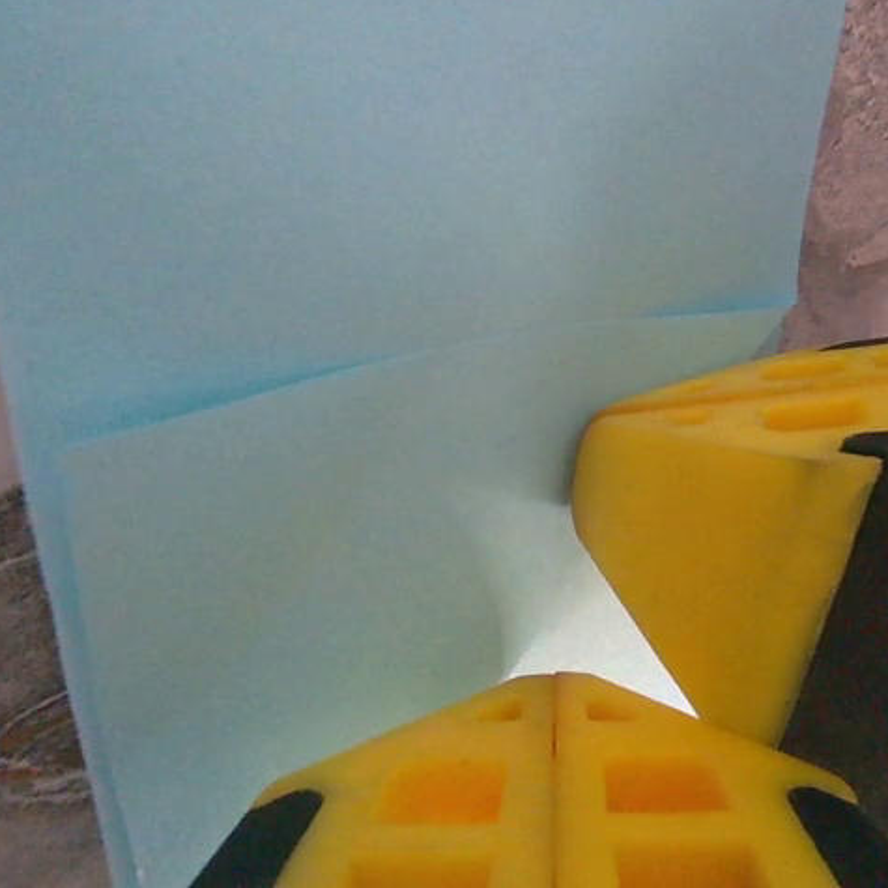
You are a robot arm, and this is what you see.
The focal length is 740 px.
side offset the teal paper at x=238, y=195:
left 0.026m
